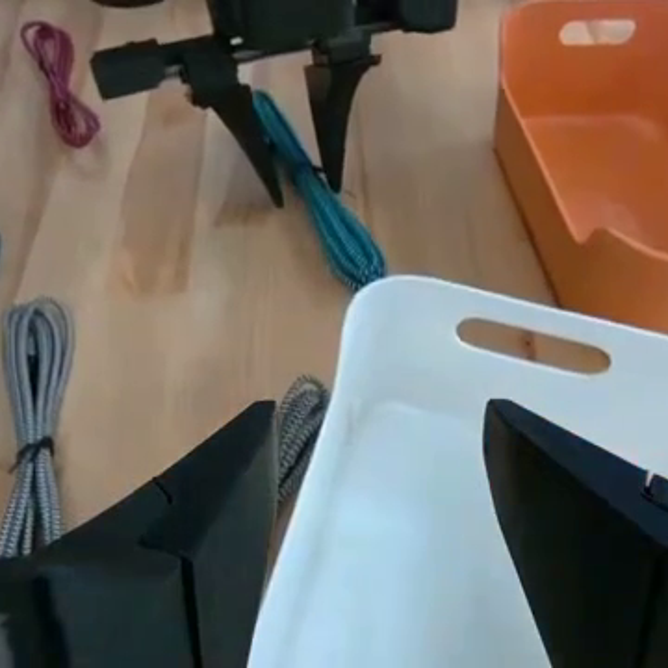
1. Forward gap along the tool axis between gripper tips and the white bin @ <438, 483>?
4.8in forward.
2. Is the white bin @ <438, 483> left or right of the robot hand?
The answer is right.
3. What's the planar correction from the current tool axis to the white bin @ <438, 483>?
It's 1.2in right and 3.7in down in the gripper's frame.
